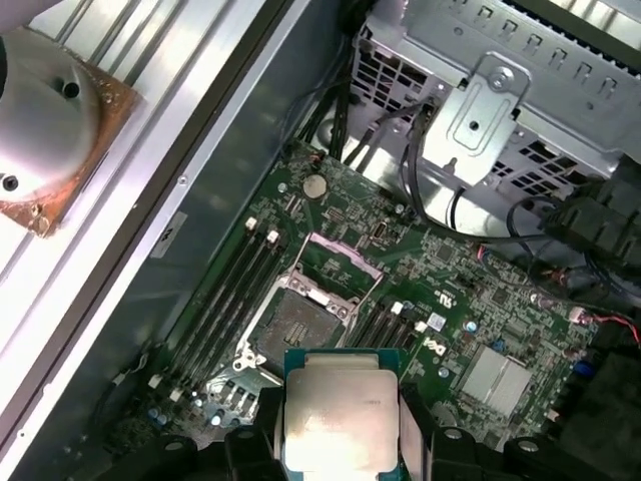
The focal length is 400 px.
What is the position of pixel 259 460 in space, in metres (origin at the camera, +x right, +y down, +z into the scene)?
(-0.014, 0.051, 0.094)

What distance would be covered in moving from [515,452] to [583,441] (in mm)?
247

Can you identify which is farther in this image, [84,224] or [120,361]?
[84,224]

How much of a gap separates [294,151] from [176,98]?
0.126 metres

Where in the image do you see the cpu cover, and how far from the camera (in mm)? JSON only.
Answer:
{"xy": [323, 295], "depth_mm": 326}

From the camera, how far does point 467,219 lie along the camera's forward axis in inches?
13.80

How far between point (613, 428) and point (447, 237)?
0.570 feet

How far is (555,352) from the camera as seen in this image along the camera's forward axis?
12.94 inches

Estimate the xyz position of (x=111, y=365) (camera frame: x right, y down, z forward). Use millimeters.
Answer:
(-137, 80, 261)

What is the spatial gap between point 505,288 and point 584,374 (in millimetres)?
93

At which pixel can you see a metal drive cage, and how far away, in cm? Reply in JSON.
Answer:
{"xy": [501, 111], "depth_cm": 25.9}

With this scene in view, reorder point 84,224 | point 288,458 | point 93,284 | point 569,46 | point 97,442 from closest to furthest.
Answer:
point 288,458, point 93,284, point 569,46, point 97,442, point 84,224

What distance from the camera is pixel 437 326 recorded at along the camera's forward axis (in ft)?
1.084

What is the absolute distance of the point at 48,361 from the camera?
0.182 m

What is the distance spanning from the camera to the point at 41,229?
347mm

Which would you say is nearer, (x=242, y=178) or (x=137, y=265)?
(x=137, y=265)

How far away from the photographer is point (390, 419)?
14.7 cm

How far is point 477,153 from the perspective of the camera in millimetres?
258

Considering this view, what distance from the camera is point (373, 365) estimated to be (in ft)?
0.519
